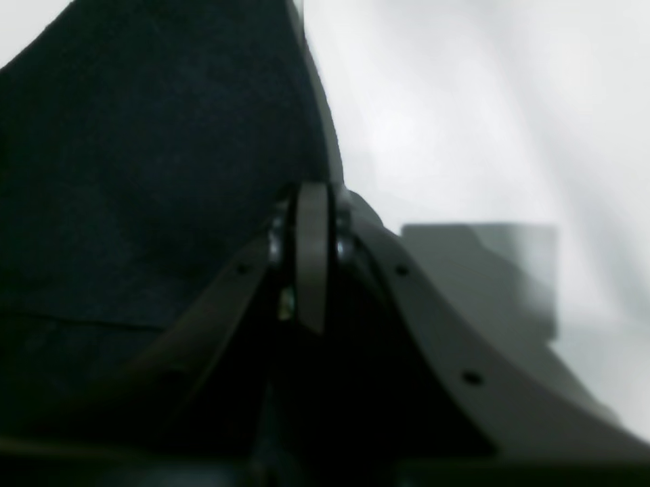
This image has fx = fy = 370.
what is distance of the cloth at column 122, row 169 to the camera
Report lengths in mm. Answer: About 157 mm
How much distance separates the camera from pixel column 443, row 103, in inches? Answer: About 6.0 in
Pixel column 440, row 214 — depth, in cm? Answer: About 15.6 cm
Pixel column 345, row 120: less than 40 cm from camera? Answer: Yes
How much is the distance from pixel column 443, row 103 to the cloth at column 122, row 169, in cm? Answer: About 13.7 cm
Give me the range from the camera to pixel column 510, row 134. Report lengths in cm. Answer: About 14.7 cm
